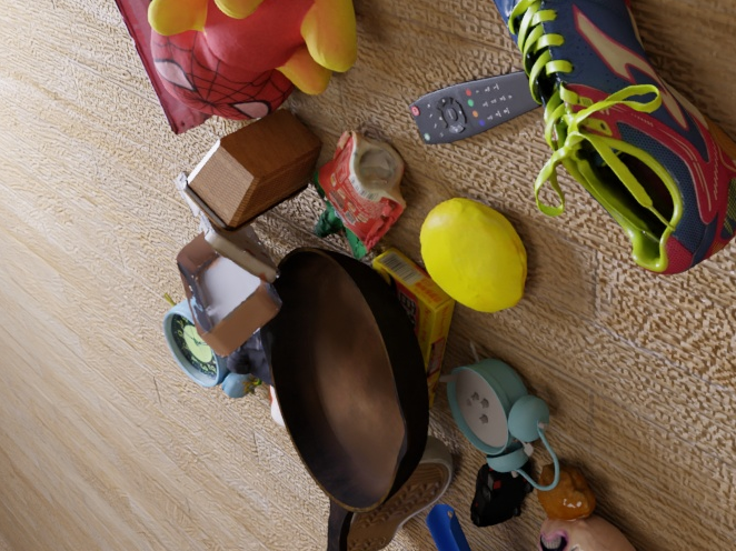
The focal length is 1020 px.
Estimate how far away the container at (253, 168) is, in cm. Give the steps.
Edges: (200, 203), (315, 133)
Physical span ≈ 11.5 cm
Apparent span = √((315 - 200)² + (203 - 133)²) = 135 px
Distance from the camera = focal length · physical span / apparent span = 1020 · 11.5 / 135 = 86.9 cm
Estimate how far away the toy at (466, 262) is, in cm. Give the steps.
Edges: (474, 200), (475, 310)
Physical span ≈ 8.1 cm
Apparent span = √((475 - 474)² + (310 - 200)²) = 110 px
Distance from the camera = focal length · physical span / apparent span = 1020 · 8.1 / 110 = 75.1 cm
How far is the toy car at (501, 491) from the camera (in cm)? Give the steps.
Edges: (506, 472), (487, 526)
Physical span ≈ 4.9 cm
Apparent span = √((506 - 487)² + (526 - 472)²) = 57 px
Distance from the camera = focal length · physical span / apparent span = 1020 · 4.9 / 57 = 87.7 cm
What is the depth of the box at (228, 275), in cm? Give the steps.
Edges: (184, 173), (234, 351)
Physical span ≈ 17.3 cm
Apparent span = √((234 - 184)² + (351 - 173)²) = 185 px
Distance from the camera = focal length · physical span / apparent span = 1020 · 17.3 / 185 = 95.4 cm
